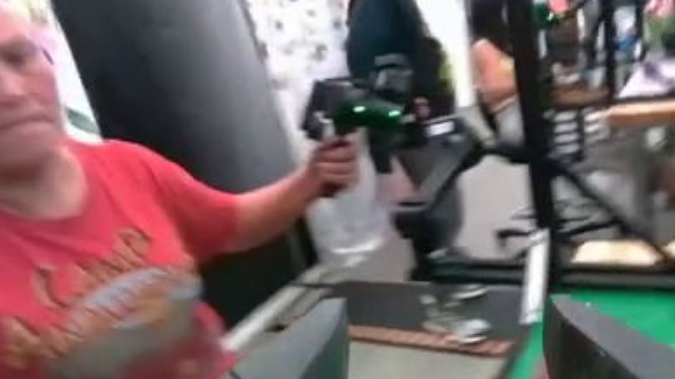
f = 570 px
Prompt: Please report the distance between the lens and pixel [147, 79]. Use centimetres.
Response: Somewhere near 222.5 centimetres.

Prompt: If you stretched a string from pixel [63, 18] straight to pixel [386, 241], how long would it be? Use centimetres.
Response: ~247.4 centimetres

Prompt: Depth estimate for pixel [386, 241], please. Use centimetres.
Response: Looks like 392.5 centimetres.

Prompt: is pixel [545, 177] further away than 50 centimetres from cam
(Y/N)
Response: Y

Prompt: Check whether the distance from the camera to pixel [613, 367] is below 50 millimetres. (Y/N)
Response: N

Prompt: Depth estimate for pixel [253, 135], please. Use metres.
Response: Around 2.648 metres.

